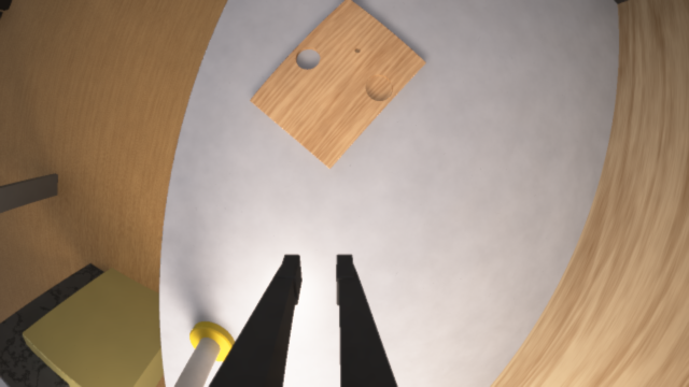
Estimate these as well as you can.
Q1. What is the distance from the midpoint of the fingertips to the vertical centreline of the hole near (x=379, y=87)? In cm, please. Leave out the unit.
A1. 15.0

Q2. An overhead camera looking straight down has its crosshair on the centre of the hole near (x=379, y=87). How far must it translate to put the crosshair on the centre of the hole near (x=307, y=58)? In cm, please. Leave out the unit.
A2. 10.5

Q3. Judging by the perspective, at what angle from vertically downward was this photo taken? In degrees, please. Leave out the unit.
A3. 11

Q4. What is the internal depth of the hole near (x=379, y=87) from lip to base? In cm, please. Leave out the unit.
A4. 0.6

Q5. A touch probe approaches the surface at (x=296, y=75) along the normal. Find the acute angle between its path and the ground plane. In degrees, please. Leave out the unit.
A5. 90

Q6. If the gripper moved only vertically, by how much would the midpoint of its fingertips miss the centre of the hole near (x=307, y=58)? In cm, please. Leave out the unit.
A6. 17.7

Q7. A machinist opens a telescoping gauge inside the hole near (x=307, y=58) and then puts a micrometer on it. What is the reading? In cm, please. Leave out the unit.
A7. 3.3

